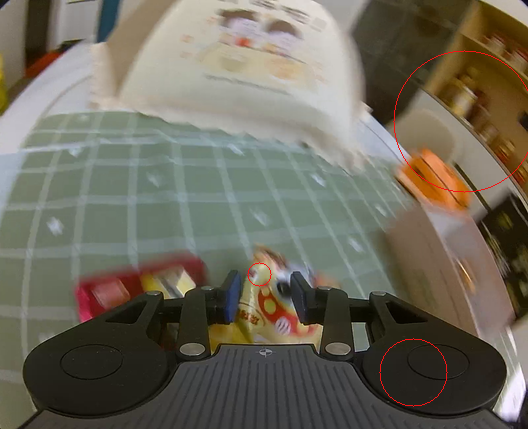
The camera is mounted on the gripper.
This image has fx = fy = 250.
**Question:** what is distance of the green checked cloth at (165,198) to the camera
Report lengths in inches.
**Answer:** 8.1 in

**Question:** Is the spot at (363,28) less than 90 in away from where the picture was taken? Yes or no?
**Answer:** yes

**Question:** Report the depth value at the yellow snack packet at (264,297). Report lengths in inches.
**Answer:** 5.5 in

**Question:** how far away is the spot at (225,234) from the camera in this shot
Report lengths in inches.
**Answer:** 8.1 in

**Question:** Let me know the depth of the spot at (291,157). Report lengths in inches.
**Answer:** 12.4 in

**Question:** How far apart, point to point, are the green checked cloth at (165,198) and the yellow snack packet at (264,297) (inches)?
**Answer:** 5.0 in

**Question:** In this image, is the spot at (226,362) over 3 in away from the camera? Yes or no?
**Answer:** no

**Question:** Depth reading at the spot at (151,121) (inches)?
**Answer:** 10.5 in

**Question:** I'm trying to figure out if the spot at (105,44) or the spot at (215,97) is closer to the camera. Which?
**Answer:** the spot at (215,97)

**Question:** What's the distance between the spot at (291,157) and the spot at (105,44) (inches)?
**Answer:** 21.4 in

